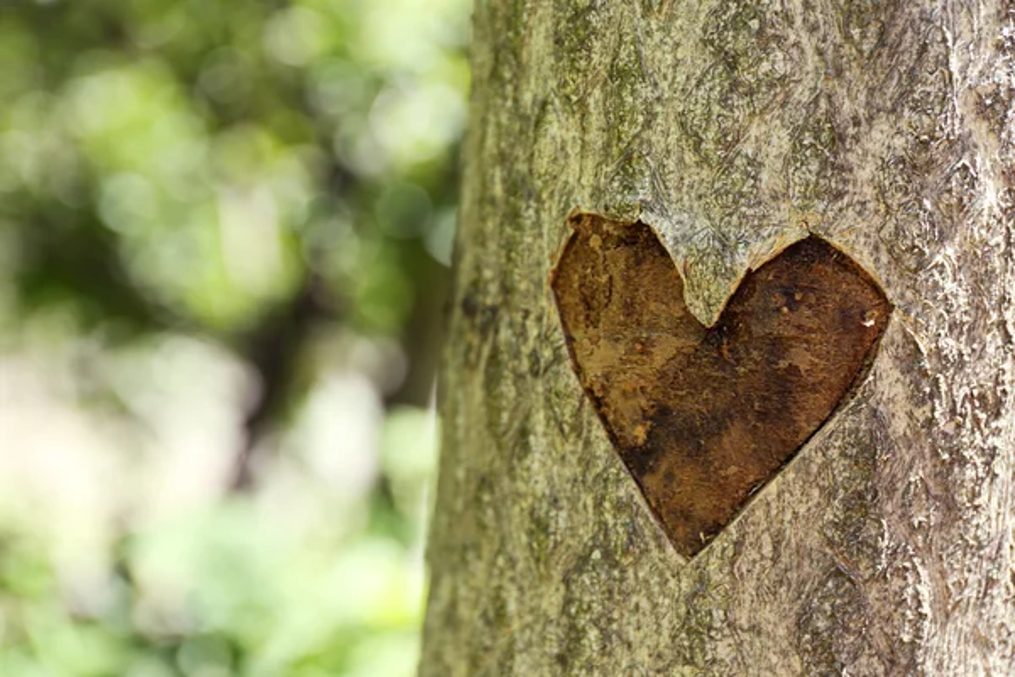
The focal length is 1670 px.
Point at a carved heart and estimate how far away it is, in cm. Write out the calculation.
Pixel: (718, 371)
Edge pixels: (569, 347), (853, 381)
Span in pixels = √((853 - 569)² + (381 - 347)²) = 286 px
Real span ≈ 8.3 cm
Depth = focal length · real span / span in pixels = 1670 · 8.3 / 286 = 48.5 cm
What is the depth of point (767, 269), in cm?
47.6
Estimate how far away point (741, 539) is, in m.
0.483
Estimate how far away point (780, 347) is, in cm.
47.7
